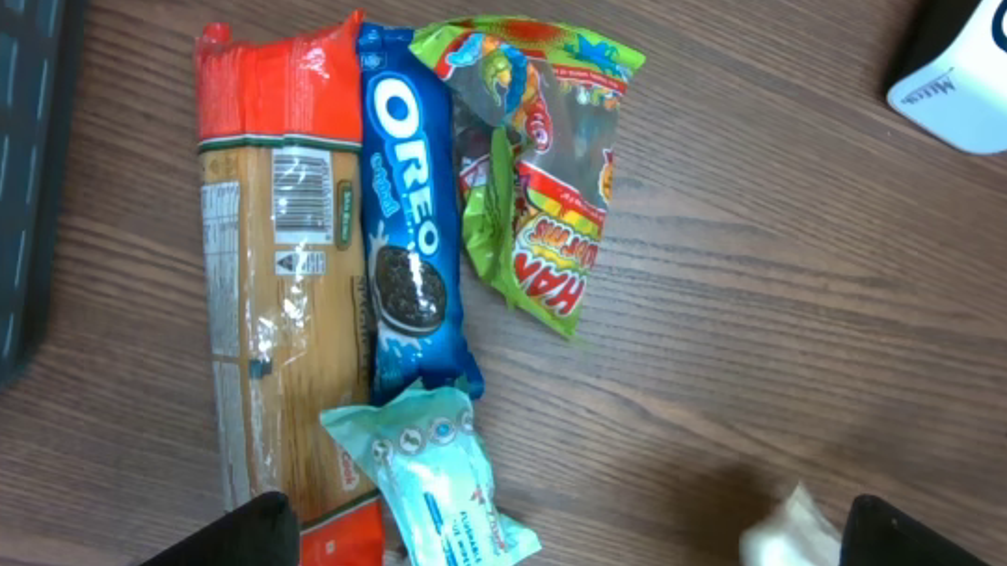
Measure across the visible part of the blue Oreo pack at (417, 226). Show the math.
Real size ≈ 18.0 cm
Edge pixels: (405, 28), (427, 386)
Size in pixels = √((427 − 405)² + (386 − 28)²) = 359 px
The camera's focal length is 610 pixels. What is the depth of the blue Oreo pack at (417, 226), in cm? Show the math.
Distance from the camera = focal length × real size ÷ size in pixels = 610 × 18.0 ÷ 359 = 30.6 cm
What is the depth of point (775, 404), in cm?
38.6
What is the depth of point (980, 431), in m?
0.42
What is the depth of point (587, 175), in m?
0.32
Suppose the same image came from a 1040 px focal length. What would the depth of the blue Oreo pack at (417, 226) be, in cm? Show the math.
Distance from the camera = focal length × real size ÷ size in pixels = 1040 × 18.0 ÷ 359 = 52.1 cm
